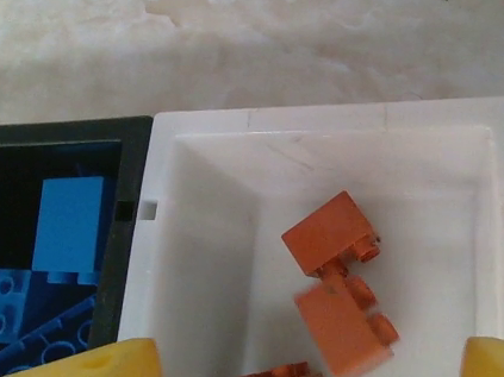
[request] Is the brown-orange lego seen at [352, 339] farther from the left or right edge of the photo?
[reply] left
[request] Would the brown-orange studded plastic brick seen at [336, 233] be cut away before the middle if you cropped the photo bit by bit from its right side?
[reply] yes
